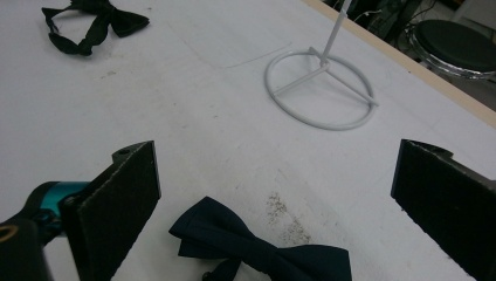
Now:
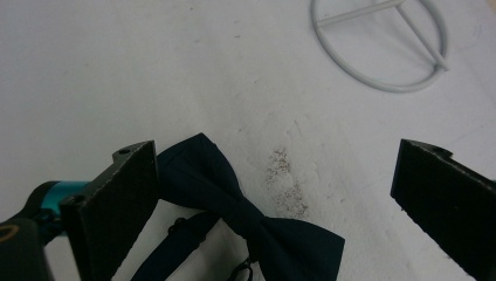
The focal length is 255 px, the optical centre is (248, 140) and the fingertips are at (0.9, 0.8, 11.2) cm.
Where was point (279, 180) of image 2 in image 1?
[280, 220]
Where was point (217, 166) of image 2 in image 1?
[227, 218]
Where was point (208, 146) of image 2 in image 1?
[215, 205]
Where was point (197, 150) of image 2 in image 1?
[207, 210]
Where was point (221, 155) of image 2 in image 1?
[228, 209]
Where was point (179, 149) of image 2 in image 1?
[192, 212]
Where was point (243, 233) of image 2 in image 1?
[263, 269]
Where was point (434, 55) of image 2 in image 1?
[365, 97]
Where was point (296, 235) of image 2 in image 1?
[308, 256]
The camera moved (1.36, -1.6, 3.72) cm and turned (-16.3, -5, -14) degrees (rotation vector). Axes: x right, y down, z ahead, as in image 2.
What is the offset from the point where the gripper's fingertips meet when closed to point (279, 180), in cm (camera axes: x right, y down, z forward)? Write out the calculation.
Same point in image 1: (280, 220)
Lens distortion: small
With the camera's turn undone = (280, 220) rotated by (16.3, 5, 14) degrees = (290, 154)
Shift in y = 154 - 180 = -26 px
Pixels from centre = 154 - 140 = 14 px
Depth = (focal length * move down - pixels from centre * move ahead) / shift = (255 * (-1.6) - 14 * 3.72) / (-26) = (-408 - 52.08) / (-26) = -460.08 / (-26) = 17.7 cm
Right of the camera = (x - centre x) * depth / focal length = (279 - 248) * 17.7 / 255 = 2.2 cm
Down from the camera = (y - centre y) * depth / focal length = (180 - 140) * 17.7 / 255 = 2.8 cm
From the fingertips = (right, down, depth) - fingertips = (2.2, 2.8, 17.7) - (0.9, 0.8, 11.2) = (1.3, 2.0, 6.5) cm
Between the fingers? no
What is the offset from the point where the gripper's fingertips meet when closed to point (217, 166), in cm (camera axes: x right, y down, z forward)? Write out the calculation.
Same point in image 1: (227, 218)
Lens distortion: small
With the camera's turn undone = (227, 218) rotated by (16.3, 5, 14) degrees = (241, 139)
Shift in y = 139 - 166 = -27 px
Pixels from centre = 139 - 140 = -1 px
Depth = (focal length * move down - pixels from centre * move ahead) / shift = (255 * (-1.6) - (-1) * 3.72) / (-27) = (-408 - (-3.72)) / (-27) = -404.28 / (-27) = 15.0 cm
Right of the camera = (x - centre x) * depth / focal length = (217 - 248) * 15.0 / 255 = -1.8 cm
Down from the camera = (y - centre y) * depth / focal length = (166 - 140) * 15.0 / 255 = 1.5 cm
From the fingertips = (right, down, depth) - fingertips = (-1.8, 1.5, 15.0) - (0.9, 0.8, 11.2) = (-2.7, 0.7, 3.8) cm
Between the fingers? no
